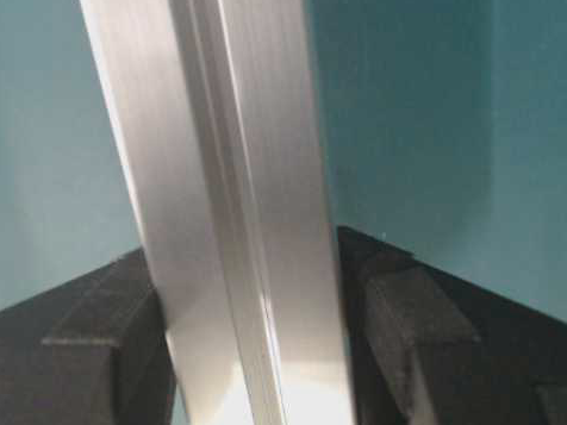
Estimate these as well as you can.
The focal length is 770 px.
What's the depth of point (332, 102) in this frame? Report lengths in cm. Approx. 24.5 cm
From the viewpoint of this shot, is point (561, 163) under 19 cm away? No
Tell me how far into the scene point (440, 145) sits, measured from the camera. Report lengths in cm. Approx. 25.2 cm
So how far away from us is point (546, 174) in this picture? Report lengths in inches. Approx. 10.1 in
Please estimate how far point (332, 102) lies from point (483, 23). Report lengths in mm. Approx. 50 mm
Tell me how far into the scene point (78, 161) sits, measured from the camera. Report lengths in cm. Approx. 26.2 cm
